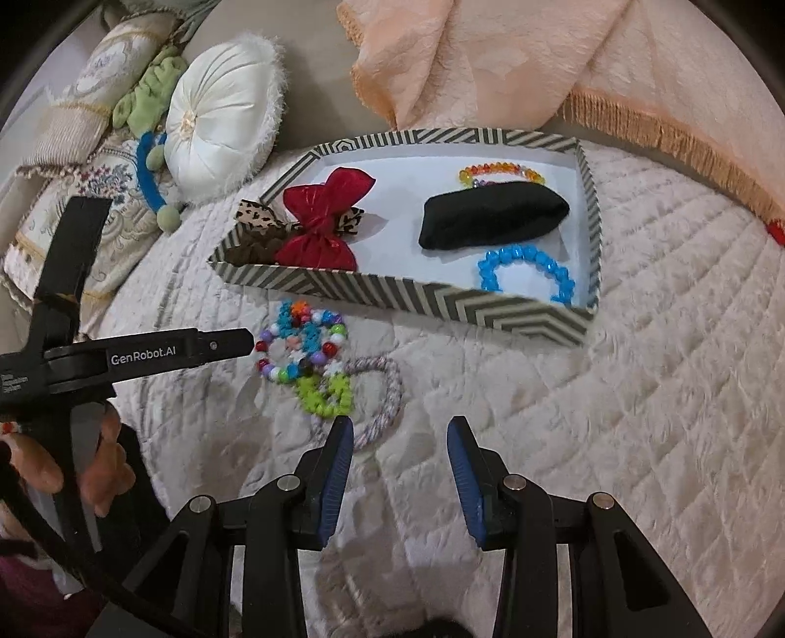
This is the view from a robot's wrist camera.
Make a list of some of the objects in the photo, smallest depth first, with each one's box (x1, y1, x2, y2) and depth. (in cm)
1. striped box lid: [209, 128, 602, 345]; 13.9 cm
2. colorful beaded bracelet: [312, 355, 403, 451]; 16.1 cm
3. black fabric headband: [419, 182, 570, 250]; 17.7 cm
4. blue beaded bracelet: [477, 244, 575, 305]; 18.6 cm
5. colorful beaded bracelet: [256, 301, 347, 383]; 21.0 cm
6. red bow hair clip: [275, 167, 375, 271]; 22.6 cm
7. colorful beaded bracelet: [458, 162, 546, 188]; 25.1 cm
8. leopard print bow: [235, 200, 365, 235]; 26.6 cm

